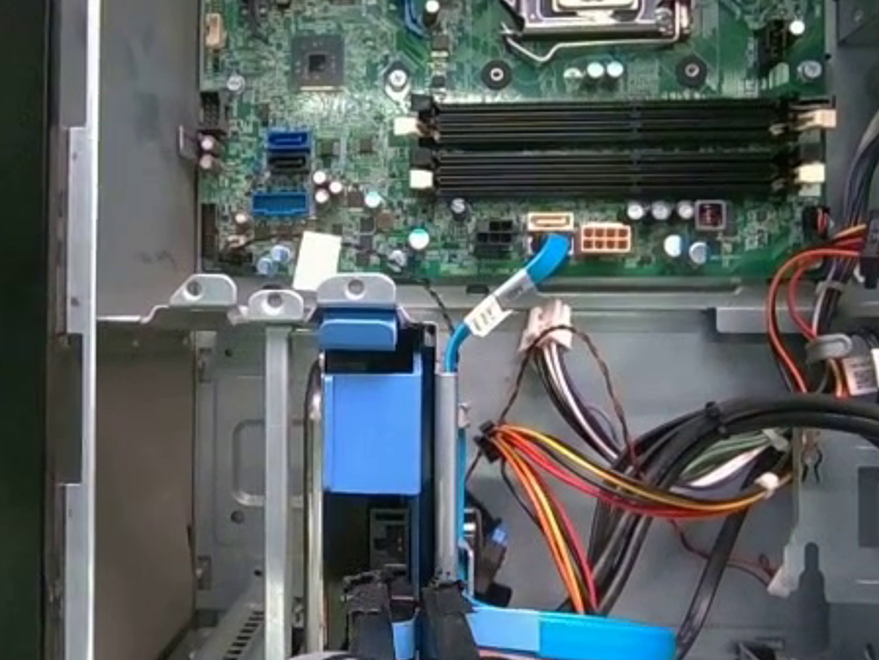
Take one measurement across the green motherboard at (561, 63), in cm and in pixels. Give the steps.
Real span ≈ 24.7 cm
Endpoints: (202, 63), (825, 63)
Apparent span = 825 − 202 = 623 px
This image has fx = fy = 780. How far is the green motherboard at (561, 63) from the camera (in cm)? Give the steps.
Distance from the camera = focal length × real span / apparent span = 780 × 24.7 / 623 = 30.9 cm
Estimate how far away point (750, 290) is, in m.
0.307
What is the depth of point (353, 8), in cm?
31.7
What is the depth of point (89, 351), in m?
0.169
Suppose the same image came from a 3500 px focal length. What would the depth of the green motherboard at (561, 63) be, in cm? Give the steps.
Distance from the camera = focal length × real span / apparent span = 3500 × 24.7 / 623 = 138.8 cm
